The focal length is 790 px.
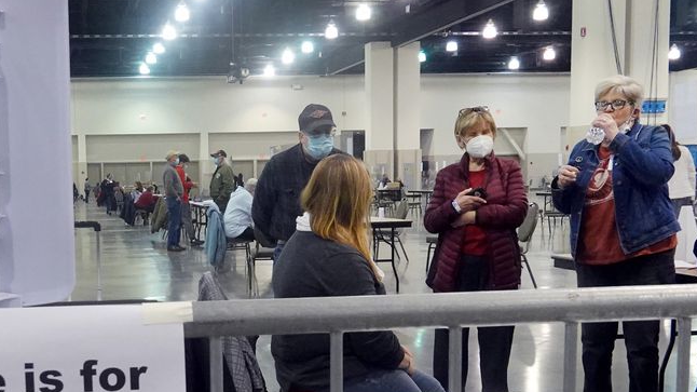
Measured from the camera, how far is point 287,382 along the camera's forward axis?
2.55 metres

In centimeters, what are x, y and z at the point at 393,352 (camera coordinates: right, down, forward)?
(13, 48, 246)

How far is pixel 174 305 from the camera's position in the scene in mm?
1069

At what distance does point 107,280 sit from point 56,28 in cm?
765

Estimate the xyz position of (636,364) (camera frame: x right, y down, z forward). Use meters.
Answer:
(1.19, 0.72, 3.59)

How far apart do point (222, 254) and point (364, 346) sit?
21.2 ft

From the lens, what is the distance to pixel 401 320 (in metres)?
1.19

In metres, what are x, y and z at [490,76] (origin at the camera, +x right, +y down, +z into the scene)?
(4.18, -3.63, 25.87)

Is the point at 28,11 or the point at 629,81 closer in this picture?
the point at 28,11

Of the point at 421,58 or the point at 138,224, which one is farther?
the point at 421,58

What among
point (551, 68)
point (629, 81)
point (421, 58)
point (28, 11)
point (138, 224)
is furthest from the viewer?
point (551, 68)

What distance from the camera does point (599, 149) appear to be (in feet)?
11.9

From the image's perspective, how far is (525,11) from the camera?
16.3m

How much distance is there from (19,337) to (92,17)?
695 inches

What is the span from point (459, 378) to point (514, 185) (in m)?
2.51

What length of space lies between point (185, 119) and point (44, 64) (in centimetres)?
2372

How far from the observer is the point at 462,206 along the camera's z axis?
3537 millimetres

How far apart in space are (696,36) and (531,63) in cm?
586

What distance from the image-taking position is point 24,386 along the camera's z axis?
3.20 ft

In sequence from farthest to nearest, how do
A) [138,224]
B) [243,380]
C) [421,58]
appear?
[421,58]
[138,224]
[243,380]

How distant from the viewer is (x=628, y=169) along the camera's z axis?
11.1 ft

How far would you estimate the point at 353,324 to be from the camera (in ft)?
3.82

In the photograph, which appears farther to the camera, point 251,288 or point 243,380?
point 251,288
